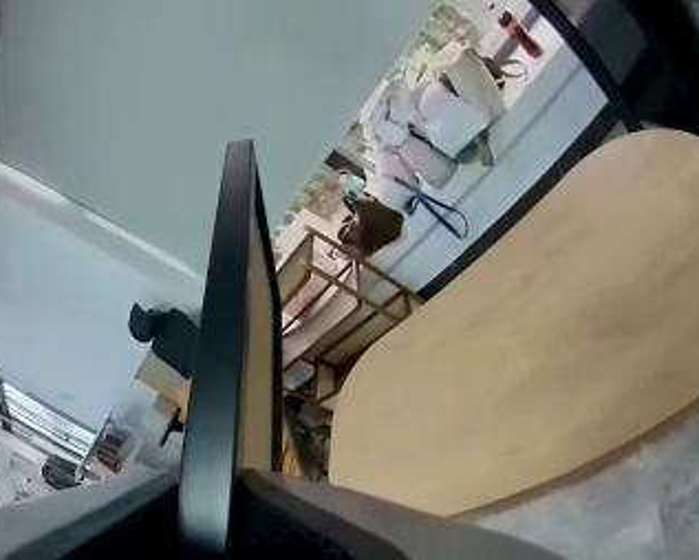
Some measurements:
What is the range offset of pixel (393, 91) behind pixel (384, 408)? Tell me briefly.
It's 42 cm farther away.
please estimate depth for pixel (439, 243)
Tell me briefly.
144 cm or so.
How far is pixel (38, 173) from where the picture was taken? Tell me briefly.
Roughly 128 cm from the viewpoint.
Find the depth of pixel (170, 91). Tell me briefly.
It's 119 cm away.
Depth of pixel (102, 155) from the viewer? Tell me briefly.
Roughly 130 cm.
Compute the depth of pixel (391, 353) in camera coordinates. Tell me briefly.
The depth is 89 cm.
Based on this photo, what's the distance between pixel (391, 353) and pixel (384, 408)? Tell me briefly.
Around 15 cm, point to point.
